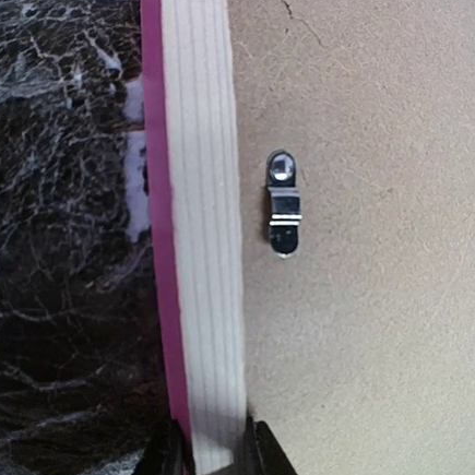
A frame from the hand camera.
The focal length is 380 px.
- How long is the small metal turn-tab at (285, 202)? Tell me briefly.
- around 0.026 m
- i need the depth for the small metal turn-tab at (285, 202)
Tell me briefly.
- 0.091 m.
